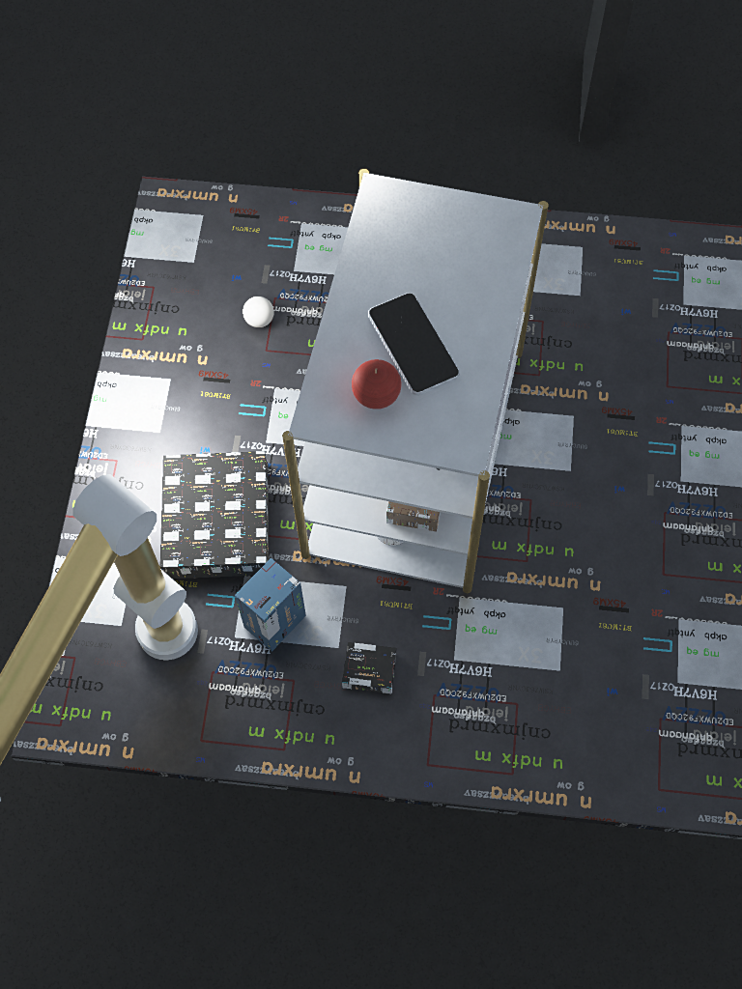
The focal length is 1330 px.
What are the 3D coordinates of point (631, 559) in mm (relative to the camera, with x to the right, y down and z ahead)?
(443, 111, 2265)

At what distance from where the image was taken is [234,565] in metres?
2.216

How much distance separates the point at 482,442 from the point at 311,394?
0.833ft

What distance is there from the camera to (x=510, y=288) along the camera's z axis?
1.972 meters

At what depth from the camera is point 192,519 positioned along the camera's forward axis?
2247 millimetres

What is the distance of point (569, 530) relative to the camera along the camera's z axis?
228.9 centimetres

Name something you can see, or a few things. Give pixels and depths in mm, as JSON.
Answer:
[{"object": "ball", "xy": [258, 312], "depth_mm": 2421}, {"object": "phone", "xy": [413, 344], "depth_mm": 1924}]

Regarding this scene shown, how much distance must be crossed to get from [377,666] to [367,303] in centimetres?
59.5

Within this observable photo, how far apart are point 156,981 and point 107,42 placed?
8.286ft

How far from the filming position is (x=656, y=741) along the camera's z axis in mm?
2133

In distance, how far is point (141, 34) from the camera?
378.4 cm

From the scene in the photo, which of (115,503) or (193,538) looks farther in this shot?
(193,538)

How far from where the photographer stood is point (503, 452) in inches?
92.65

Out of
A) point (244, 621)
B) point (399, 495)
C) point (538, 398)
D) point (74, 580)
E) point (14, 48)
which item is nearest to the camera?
point (74, 580)

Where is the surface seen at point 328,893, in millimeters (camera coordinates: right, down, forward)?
(-88, 835, 2784)

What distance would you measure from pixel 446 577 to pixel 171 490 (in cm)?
49.1

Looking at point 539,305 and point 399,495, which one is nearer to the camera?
point 399,495

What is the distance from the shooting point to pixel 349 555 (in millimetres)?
2266
